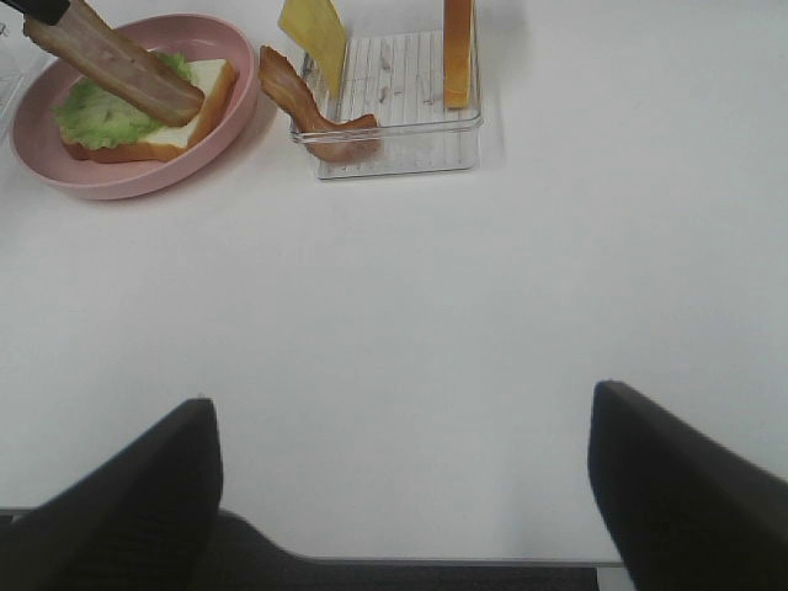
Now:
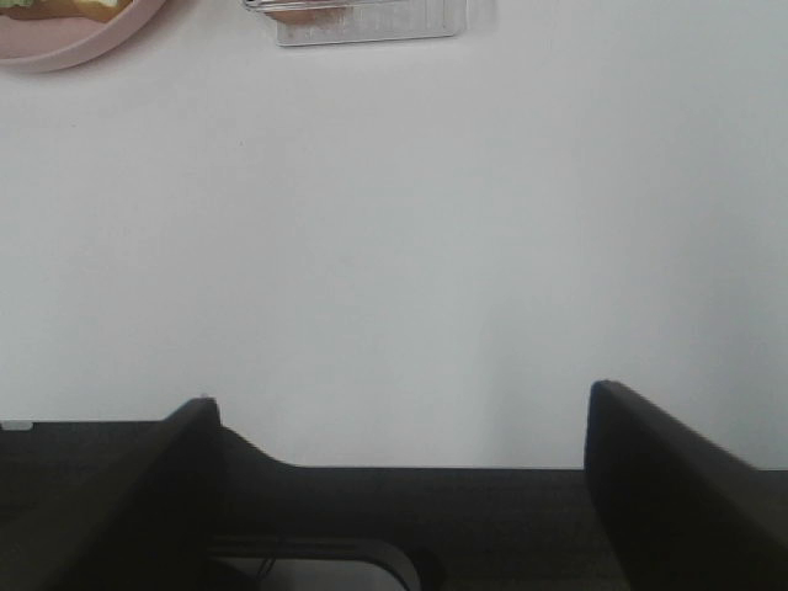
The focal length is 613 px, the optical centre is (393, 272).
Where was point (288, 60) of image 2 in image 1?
[325, 190]
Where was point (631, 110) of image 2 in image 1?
[632, 221]
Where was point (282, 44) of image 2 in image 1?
[321, 177]
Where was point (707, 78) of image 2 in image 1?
[699, 196]
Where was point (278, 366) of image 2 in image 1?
[294, 452]
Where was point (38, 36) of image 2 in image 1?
[114, 174]
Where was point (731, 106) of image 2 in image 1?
[725, 217]
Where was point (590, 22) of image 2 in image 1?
[588, 158]
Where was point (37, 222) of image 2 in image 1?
[80, 320]
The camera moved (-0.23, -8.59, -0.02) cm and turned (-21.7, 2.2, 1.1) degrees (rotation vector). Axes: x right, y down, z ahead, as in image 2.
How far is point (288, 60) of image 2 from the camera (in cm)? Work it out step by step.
In image 1: (325, 190)
Lens distortion: small
With the camera's turn undone = (325, 190) rotated by (21.7, -2.2, -1.1) degrees = (286, -72)
Shift in y = -72 − 60 = -132 px
Pixels from centre = -72 − 272 = -344 px
Depth = (focal length × move down − pixels from centre × move ahead) / shift = (613 × (-8.59) − (-344) × (-0.02)) / (-132) = (-5265.67 − 6.88) / (-132) = -5272.55 / (-132) = 39.9 cm
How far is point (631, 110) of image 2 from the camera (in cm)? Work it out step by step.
In image 1: (632, 221)
Lens distortion: small
With the camera's turn undone = (632, 221) rotated by (21.7, -2.2, -1.1) degrees = (627, -35)
Shift in y = -35 − 110 = -145 px
Pixels from centre = -35 − 272 = -307 px
Depth = (focal length × move down − pixels from centre × move ahead) / shift = (613 × (-8.59) − (-307) × (-0.02)) / (-145) = (-5265.67 − 6.14) / (-145) = -5271.81 / (-145) = 36.4 cm
